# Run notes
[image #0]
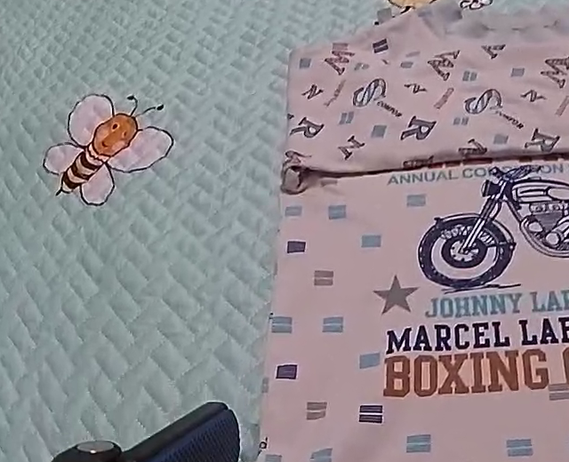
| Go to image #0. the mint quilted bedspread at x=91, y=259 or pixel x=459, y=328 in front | pixel x=459, y=328 |
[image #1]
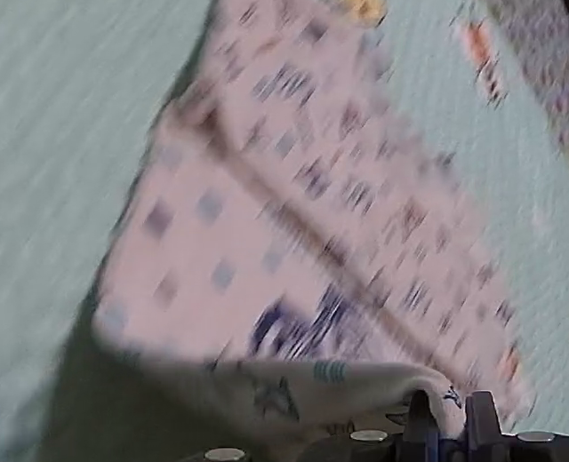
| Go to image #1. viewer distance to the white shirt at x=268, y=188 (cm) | 37.0 |
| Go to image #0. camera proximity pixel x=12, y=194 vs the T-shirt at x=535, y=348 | T-shirt at x=535, y=348 |
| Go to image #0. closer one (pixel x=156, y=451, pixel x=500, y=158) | pixel x=156, y=451 |
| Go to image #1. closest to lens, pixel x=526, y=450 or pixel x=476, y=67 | pixel x=526, y=450 |
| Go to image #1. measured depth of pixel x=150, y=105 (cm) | 31.5 |
